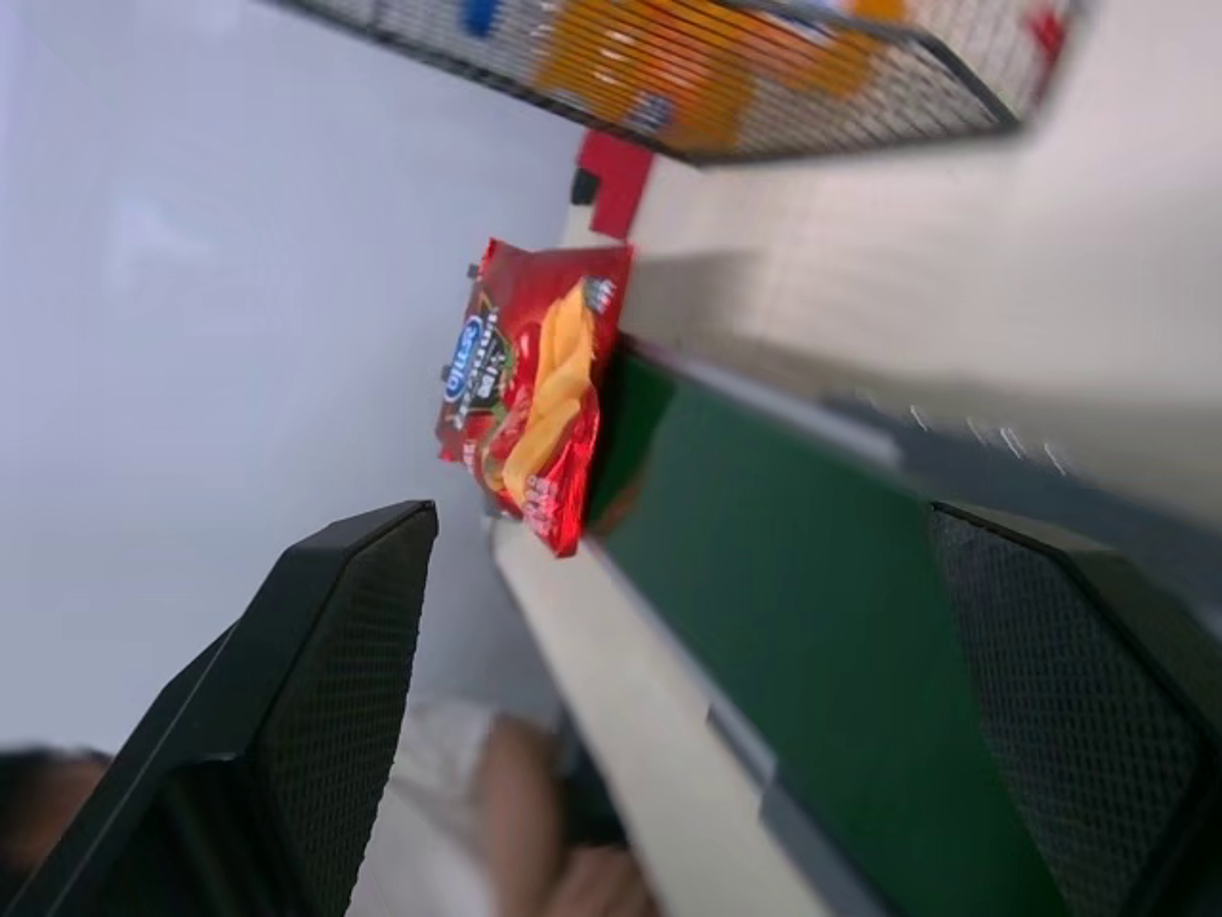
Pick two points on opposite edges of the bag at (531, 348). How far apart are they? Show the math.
Real size ≈ 13.8 cm
Endpoints: (502, 511), (549, 252)
Size in pixels = √((549 − 502)² + (511 − 252)²) = 263 px
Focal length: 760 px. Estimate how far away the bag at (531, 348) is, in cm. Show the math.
Depth = focal length × real size ÷ size in pixels = 760 × 13.8 ÷ 263 = 39.9 cm
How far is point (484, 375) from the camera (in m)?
0.44
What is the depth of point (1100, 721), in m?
0.07
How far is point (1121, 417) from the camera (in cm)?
20.1
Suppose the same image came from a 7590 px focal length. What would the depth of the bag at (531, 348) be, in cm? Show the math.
Depth = focal length × real size ÷ size in pixels = 7590 × 13.8 ÷ 263 = 398.3 cm
